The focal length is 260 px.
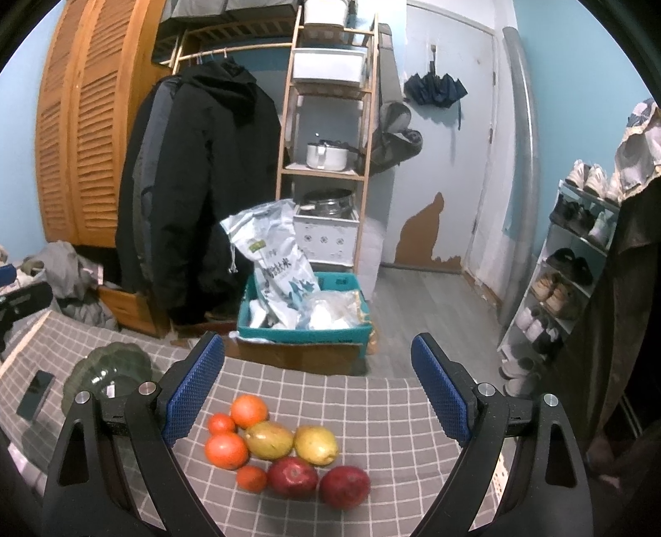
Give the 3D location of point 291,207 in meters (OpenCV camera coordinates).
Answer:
(-0.113, -0.178, 0.726)

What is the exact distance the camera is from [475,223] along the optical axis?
1.68 metres

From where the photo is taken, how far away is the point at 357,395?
0.44 meters

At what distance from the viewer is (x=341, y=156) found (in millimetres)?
828

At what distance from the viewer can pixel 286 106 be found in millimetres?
721

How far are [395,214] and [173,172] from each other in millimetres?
1401

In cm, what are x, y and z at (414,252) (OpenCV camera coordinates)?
(60.6, -11.8, 178.9)

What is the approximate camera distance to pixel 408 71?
120.3 cm

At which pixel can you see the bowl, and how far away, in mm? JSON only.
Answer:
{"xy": [109, 373], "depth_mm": 363}

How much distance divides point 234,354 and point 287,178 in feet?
2.34

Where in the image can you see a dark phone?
[35, 394]

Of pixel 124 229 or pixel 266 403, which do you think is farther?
pixel 124 229

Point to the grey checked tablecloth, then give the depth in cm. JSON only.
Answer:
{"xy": [371, 398], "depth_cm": 43.6}

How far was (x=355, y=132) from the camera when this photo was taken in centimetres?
100.1

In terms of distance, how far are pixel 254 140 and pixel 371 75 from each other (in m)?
0.47

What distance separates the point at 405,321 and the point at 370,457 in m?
1.00

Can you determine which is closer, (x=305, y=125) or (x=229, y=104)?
(x=229, y=104)

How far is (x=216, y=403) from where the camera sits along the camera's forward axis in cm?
38.1

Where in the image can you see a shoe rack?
[575, 269]

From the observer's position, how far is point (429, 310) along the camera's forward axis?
4.558ft

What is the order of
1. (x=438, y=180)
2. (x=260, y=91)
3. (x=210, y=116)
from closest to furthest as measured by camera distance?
1. (x=210, y=116)
2. (x=260, y=91)
3. (x=438, y=180)
